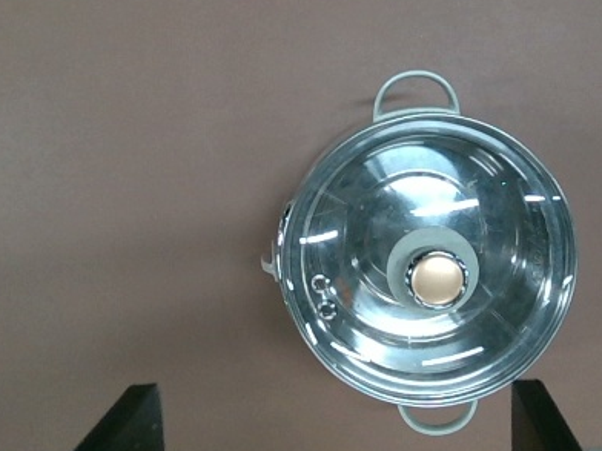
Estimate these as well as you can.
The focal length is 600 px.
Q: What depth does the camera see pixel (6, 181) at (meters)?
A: About 0.639 m from the camera.
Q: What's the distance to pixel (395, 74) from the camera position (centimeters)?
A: Roughly 57.7 cm.
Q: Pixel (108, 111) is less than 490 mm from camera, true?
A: No
